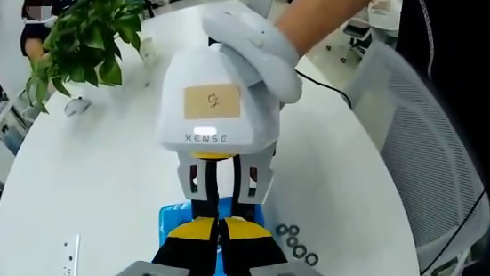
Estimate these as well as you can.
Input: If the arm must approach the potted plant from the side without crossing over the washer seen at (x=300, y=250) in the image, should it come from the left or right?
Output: left
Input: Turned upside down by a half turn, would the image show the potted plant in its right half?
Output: yes
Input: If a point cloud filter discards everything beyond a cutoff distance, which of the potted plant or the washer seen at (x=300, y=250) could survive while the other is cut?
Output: the washer
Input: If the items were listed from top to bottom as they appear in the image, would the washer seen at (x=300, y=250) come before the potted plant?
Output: no
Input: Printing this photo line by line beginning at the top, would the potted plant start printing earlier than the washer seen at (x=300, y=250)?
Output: yes
